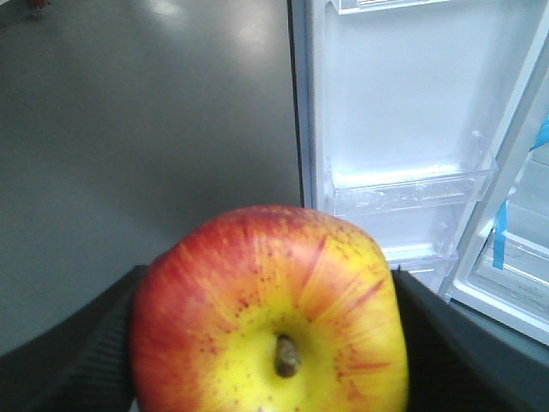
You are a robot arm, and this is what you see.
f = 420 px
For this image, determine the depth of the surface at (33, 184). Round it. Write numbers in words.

one hundred forty-four centimetres

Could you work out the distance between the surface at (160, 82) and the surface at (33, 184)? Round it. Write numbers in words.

sixty-three centimetres

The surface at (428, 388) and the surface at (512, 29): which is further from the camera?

the surface at (512, 29)

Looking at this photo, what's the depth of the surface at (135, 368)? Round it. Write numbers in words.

ten centimetres

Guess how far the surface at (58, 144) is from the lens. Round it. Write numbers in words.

one hundred fifty-five centimetres

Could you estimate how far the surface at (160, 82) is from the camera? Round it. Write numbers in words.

one hundred seventy-six centimetres

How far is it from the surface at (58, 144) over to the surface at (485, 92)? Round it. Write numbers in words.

one hundred forty-one centimetres

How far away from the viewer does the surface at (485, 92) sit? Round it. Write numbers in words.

sixty-eight centimetres

